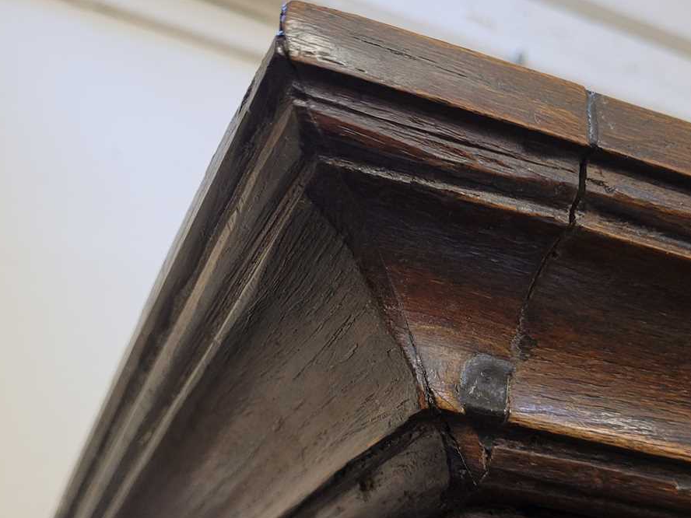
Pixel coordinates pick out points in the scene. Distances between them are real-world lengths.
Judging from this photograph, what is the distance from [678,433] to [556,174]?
101mm

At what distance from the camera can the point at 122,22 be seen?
1.13 metres

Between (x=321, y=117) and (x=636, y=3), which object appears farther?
(x=636, y=3)

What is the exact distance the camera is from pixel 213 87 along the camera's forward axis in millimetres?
1138

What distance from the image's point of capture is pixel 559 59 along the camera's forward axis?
1.38 metres

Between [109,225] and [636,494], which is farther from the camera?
[109,225]

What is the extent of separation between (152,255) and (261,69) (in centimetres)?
74

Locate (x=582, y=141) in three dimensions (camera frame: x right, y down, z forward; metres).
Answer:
(0.08, -0.04, 0.29)

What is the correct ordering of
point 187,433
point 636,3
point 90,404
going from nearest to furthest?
point 187,433 < point 90,404 < point 636,3

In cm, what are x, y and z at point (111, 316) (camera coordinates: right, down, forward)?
(-25, 6, 94)

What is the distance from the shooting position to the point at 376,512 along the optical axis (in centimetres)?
32

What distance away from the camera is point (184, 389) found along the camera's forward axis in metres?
0.42

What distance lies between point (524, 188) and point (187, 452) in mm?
262

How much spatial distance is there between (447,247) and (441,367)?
0.04m

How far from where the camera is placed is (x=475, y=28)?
133 centimetres

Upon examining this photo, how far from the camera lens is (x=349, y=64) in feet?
0.88

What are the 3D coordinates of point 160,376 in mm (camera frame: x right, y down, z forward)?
(-92, 58, 429)

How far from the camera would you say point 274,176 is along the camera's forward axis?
290 millimetres

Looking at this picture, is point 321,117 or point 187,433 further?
point 187,433

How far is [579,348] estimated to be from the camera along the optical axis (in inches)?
11.7

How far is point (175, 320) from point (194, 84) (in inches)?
30.7

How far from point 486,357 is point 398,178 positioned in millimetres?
65

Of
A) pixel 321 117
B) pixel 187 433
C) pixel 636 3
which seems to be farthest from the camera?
pixel 636 3
